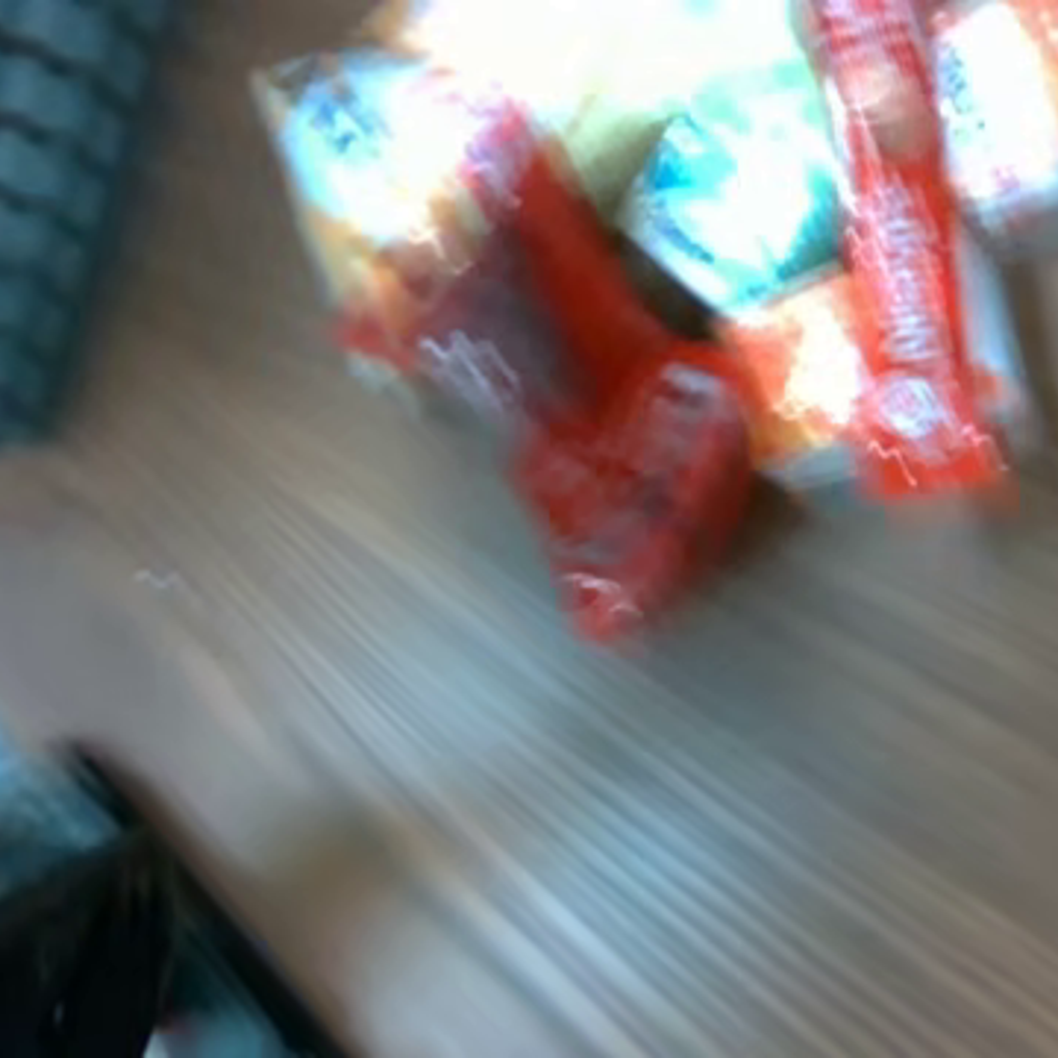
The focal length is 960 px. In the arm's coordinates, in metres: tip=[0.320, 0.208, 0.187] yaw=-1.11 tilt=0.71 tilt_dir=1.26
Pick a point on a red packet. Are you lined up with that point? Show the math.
Red packet: at (921, 436)
Where the gripper would land, going straight down: (1010, 681)
Gap right in the picture: about -0.016 m
Gap up in the picture: about 0.066 m
Picture right, in the arm's axes = (cos(yaw), sin(yaw)) = (cos(-1.11), sin(-1.11)) = (0.445, -0.896)
Picture up, in the arm's axes = (-sin(yaw), cos(yaw)) = (0.896, 0.445)
Move = gap right * picture right + gap up * picture up = -0.016 * (0.445, -0.896) + 0.066 * (0.896, 0.445) = (0.052, 0.044) m
Goal = tip + move = (0.320, 0.208) + (0.052, 0.044) = (0.372, 0.252) m
Length of the move = sqrt(0.052^2 + 0.044^2) = 0.068 m
Lined up (within 0.02 m)? 0.068 >= 0.02, so no
